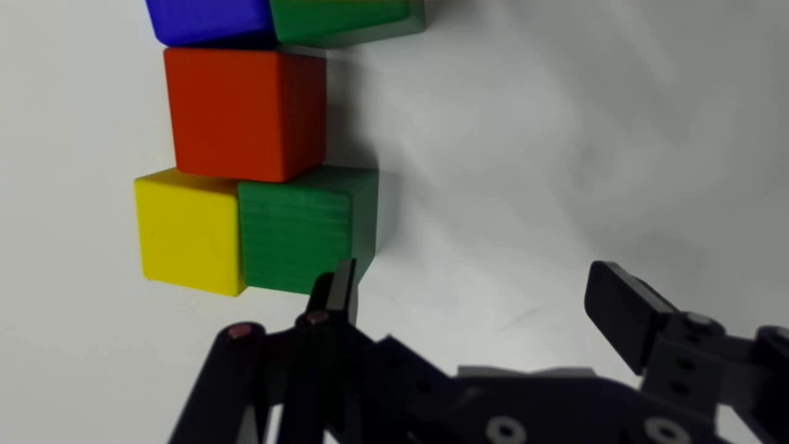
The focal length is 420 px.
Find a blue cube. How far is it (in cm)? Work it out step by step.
Pixel: (209, 23)
Edge pixels: (153, 24), (272, 24)
Size in pixels = 272 - 153 = 119 px
Real size ≈ 4.8 cm
Depth = focal length * real size / size in pixels = 420 * 4.8 / 119 = 16.9 cm
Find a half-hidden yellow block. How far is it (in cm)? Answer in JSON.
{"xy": [187, 202], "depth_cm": 18.5}
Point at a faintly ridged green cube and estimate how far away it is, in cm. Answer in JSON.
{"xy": [308, 216], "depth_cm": 17.5}
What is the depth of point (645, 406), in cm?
7.6
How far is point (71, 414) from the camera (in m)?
0.329
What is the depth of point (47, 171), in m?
0.258
